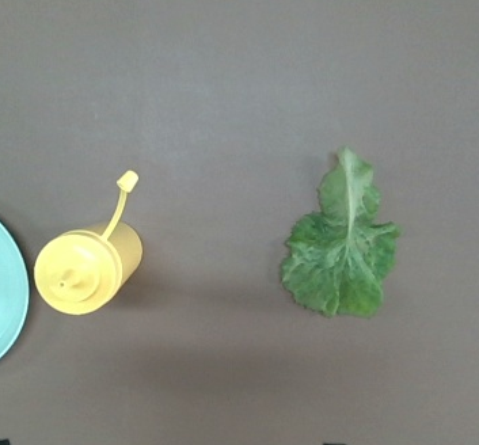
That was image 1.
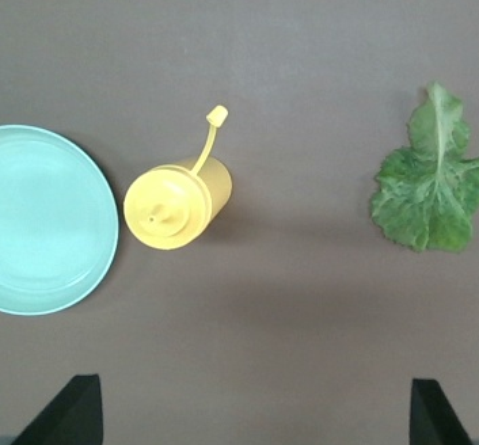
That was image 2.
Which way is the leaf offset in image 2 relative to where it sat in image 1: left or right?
right
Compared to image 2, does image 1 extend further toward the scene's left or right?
right
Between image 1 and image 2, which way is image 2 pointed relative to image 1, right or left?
left
